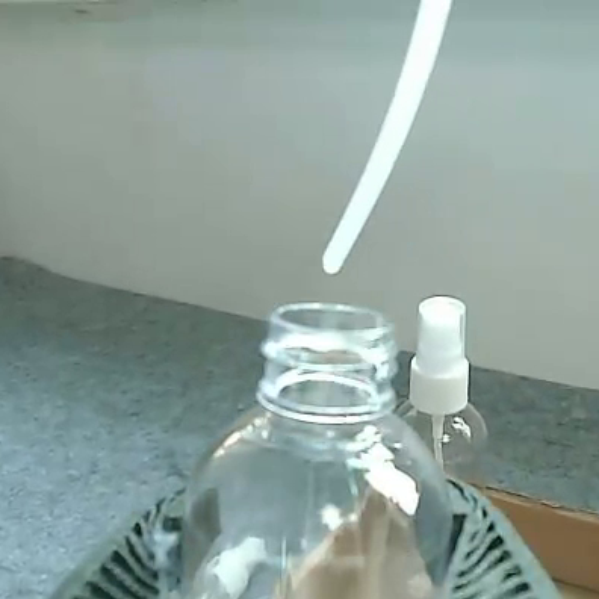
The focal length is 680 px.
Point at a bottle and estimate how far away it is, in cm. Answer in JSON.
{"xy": [319, 457], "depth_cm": 10.4}
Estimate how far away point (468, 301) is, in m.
0.478
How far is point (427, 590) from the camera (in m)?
0.103
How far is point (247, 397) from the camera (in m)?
0.469
